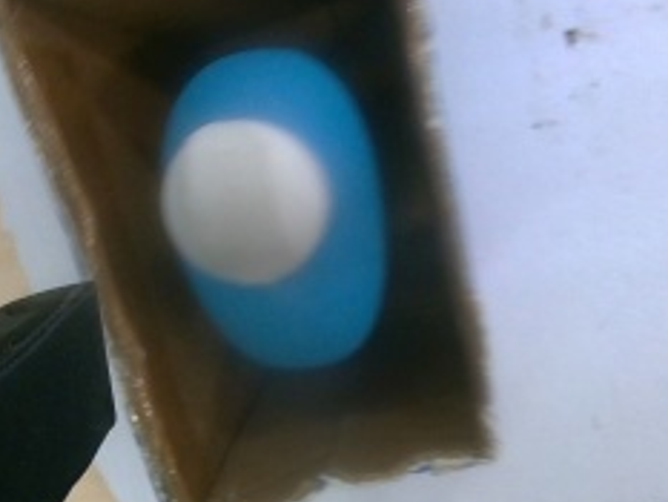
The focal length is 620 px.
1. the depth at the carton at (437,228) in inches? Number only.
12.4
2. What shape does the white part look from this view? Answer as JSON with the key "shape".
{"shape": "round"}
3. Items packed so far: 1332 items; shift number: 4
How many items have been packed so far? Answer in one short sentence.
So far, 1332 items have been packed.
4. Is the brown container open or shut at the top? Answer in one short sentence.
It is open at the top.
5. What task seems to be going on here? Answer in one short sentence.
A blue item with a white top seems to be getting packed into or taken out of a cardboard box.
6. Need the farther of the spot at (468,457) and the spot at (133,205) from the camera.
spot at (468,457)
